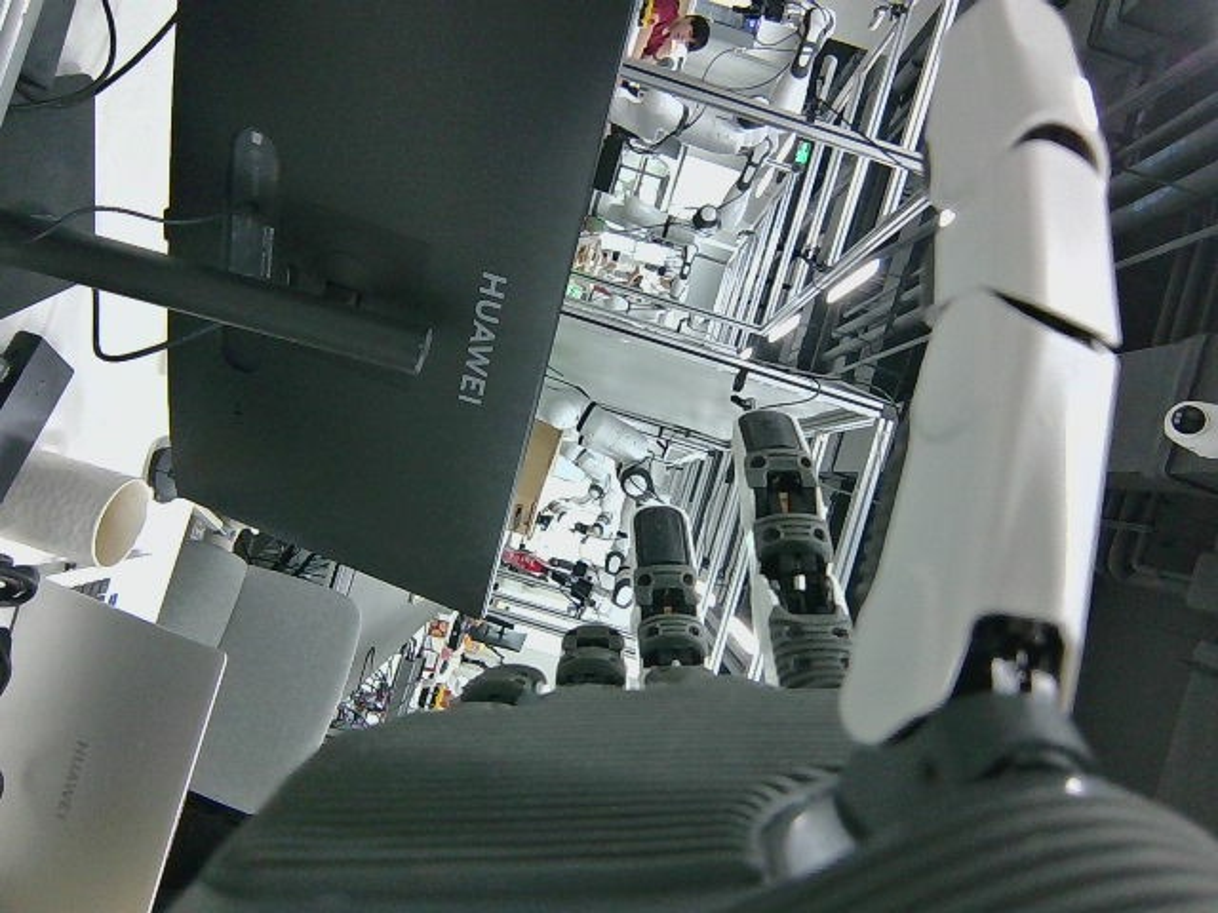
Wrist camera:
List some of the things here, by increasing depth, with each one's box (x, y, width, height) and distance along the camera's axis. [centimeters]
- black Huawei monitor: [169, 0, 463, 614]; 60.9 cm
- white paper cup: [0, 451, 150, 116]; 73.2 cm
- silver Huawei laptop: [0, 582, 225, 331]; 77.8 cm
- gray office chair: [158, 542, 202, 270]; 171.0 cm

